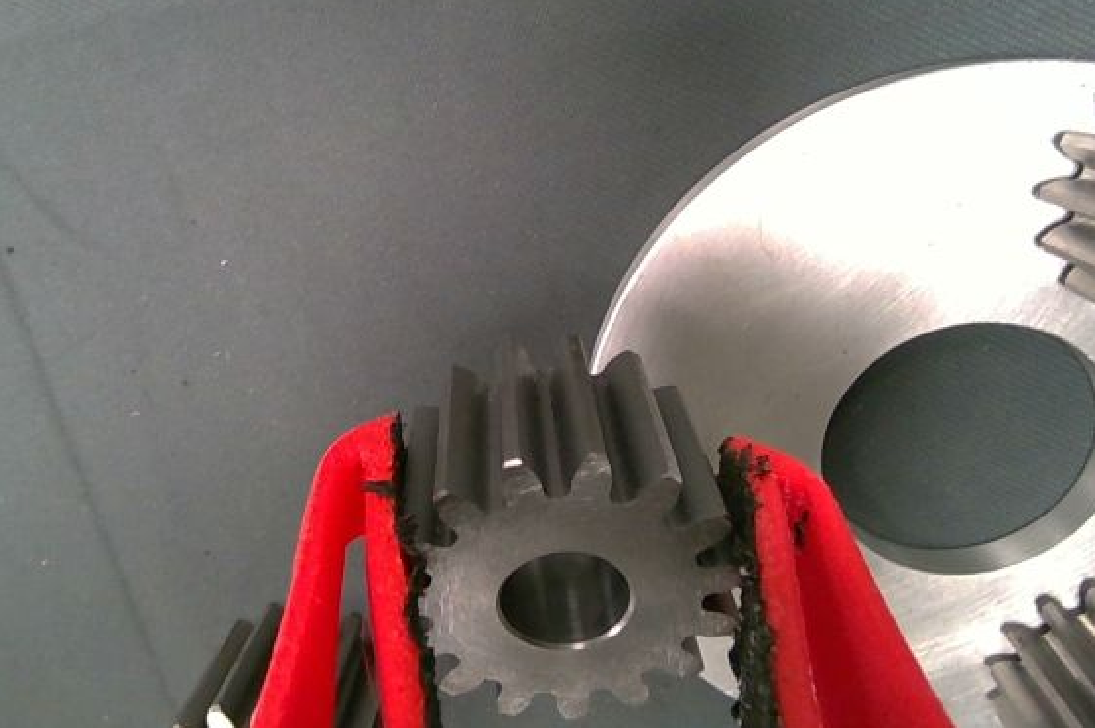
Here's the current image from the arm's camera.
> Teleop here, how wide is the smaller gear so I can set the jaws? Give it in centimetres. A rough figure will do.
3cm
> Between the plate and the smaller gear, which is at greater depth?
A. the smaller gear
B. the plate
B. the plate
